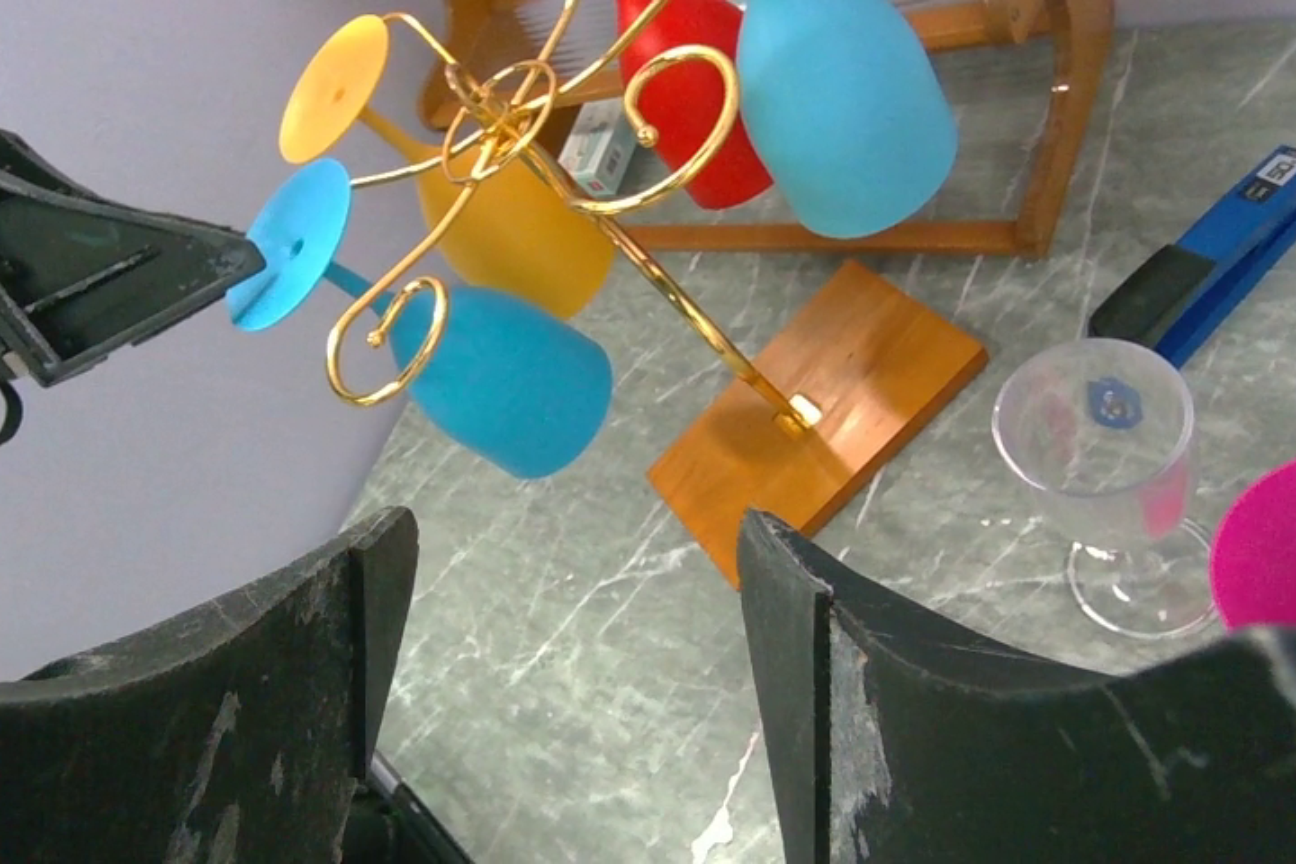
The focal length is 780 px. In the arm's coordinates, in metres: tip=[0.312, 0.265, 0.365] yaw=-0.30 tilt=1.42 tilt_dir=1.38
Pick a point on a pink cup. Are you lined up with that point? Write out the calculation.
Pink cup: pixel (1284, 548)
Spot straight below the gripper: (987, 739)
Gap right in the image ~ 0.127 m
Gap up in the image ~ 0.030 m
Image right, in the arm's axes = (cos(yaw), sin(yaw)) = (cos(-0.30), sin(-0.30)) = (0.955, -0.296)
Image up, in the arm's axes = (-sin(yaw), cos(yaw)) = (0.296, 0.955)
Move = gap right * image right + gap up * image up = 0.127 * (0.955, -0.296) + 0.030 * (0.296, 0.955) = (0.130, -0.009) m
Target = tip + move = (0.312, 0.265) + (0.130, -0.009) = (0.442, 0.256) m
Distance to move = sqrt(0.130**2 + (-0.009)**2) = 0.130 m
Lined up (within 0.02 m)? 0.130 >= 0.02, so no
